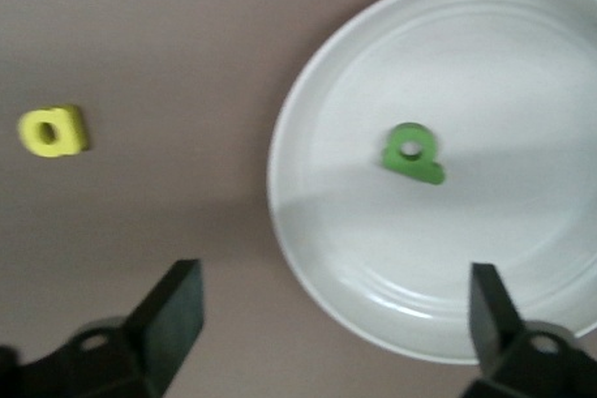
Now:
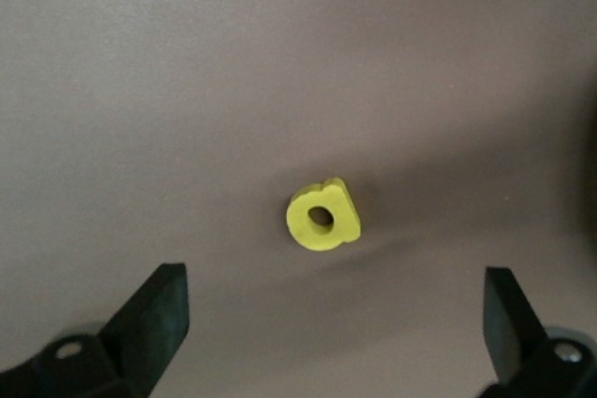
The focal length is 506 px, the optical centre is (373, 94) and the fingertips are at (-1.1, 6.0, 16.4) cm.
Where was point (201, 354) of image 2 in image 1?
out of view
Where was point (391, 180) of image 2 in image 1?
[112, 114]
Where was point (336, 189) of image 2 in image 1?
[64, 113]
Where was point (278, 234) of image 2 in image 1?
[14, 137]
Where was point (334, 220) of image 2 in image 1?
[57, 136]
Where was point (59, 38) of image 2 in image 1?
out of view
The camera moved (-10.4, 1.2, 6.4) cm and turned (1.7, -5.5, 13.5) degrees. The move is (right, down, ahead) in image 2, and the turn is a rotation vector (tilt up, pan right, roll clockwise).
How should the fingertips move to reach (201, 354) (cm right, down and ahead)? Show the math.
Same point in image 1: out of view, so can't triangulate
Depth: about 21.0 cm
Right of the camera = (x - centre x) * depth / focal length = (201 - 373) * 21.0 / 506 = -7.1 cm
Down from the camera = (y - centre y) * depth / focal length = (354 - 94) * 21.0 / 506 = 10.8 cm
From the fingertips = (right, down, depth) - fingertips = (-7.1, 10.8, 21.0) - (-1.1, 6.0, 16.4) = (-6.0, 4.8, 4.6) cm
Between the fingers? no
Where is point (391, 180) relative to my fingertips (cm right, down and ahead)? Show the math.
Same point in image 1: (112, 114)
Lens distortion: small
With the camera's turn undone = (112, 114) rotated by (-1.7, 5.5, -13.5) degrees = (183, 180)
Parallax in x = 183 - 391 = -208 px
Pixels from centre = 183 - 373 = -190 px
Depth = (focal length * move right - pixels from centre * move ahead) / parallax = (506 * (-10.4) - (-190) * 6.4) / (-208) = (-5262.4 - (-1216)) / (-208) = -4046.4 / (-208) = 19.5 cm
Right of the camera = (x - centre x) * depth / focal length = (391 - 373) * 19.5 / 506 = 0.7 cm
Down from the camera = (y - centre y) * depth / focal length = (180 - 94) * 19.5 / 506 = 3.3 cm
From the fingertips = (right, down, depth) - fingertips = (0.7, 3.3, 19.5) - (-1.1, 6.0, 16.4) = (1.8, -2.7, 3.1) cm
Between the fingers? no
